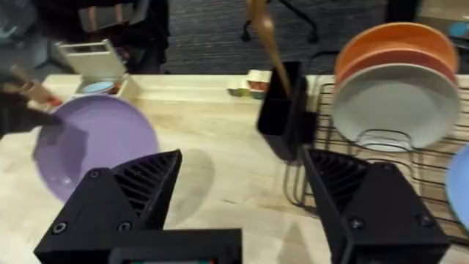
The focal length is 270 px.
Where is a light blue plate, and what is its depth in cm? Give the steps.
Pixel: (98, 87)
Endpoints: (82, 89), (113, 85)
Span in pixels = sqrt((113 - 82)^2 + (89 - 85)^2) = 31 px
True span ≈ 8.8 cm
Depth = focal length * true span / span in pixels = 270 * 8.8 / 31 = 76.6 cm
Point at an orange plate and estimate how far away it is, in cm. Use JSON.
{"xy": [401, 35], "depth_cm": 40.4}
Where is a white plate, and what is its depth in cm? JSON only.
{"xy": [396, 105], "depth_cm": 42.3}
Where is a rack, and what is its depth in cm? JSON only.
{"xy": [422, 163], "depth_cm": 44.4}
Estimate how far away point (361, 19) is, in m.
1.911
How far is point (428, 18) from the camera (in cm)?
159.1
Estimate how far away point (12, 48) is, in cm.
349.0
